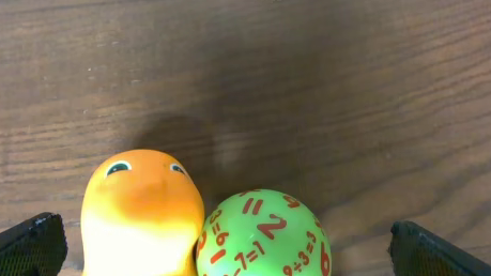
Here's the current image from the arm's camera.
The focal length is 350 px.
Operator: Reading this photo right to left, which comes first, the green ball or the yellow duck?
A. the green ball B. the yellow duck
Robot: A. the green ball
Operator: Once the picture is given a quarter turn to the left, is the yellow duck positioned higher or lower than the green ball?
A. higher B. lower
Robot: B. lower
